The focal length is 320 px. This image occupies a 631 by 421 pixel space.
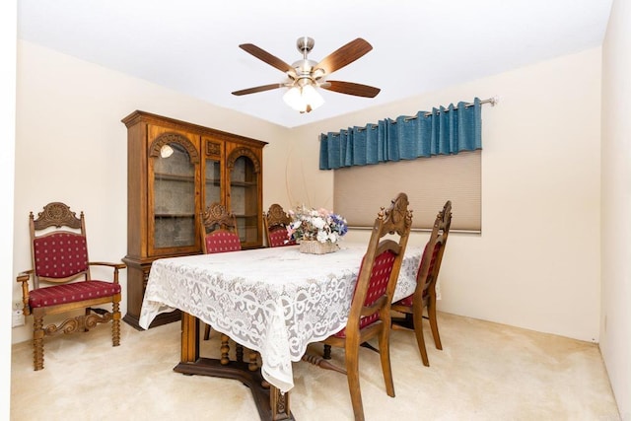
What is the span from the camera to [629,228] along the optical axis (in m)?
1.44

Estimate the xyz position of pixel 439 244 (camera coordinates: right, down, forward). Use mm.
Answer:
(891, 241, 2281)

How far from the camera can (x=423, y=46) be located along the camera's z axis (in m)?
2.56

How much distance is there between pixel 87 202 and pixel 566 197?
4.14 metres

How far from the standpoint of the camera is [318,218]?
2258 millimetres

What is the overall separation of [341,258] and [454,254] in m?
1.73

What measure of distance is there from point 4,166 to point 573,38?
137 inches

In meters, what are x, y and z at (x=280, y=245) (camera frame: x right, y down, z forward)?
(-0.36, 0.36, 3.28)

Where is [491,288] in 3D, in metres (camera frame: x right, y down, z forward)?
(1.67, 0.74, 3.01)

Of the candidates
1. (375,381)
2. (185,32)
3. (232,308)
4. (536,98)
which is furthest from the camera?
(536,98)

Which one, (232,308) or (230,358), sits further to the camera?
(230,358)

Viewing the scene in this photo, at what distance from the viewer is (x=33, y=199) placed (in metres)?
2.53

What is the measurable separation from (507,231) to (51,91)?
13.6ft

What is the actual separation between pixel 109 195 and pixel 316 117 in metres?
2.69

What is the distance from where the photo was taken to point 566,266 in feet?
8.69

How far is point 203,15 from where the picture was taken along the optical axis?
2.16 meters

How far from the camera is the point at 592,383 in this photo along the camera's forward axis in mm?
1895

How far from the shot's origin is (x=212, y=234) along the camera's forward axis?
265 cm

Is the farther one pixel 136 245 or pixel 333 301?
pixel 136 245

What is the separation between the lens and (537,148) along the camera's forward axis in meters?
2.77

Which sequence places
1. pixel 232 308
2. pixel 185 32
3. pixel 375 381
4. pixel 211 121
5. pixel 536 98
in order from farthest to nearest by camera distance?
pixel 211 121 > pixel 536 98 > pixel 185 32 > pixel 375 381 > pixel 232 308

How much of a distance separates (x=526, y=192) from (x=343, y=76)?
6.52ft

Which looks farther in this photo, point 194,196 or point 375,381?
point 194,196
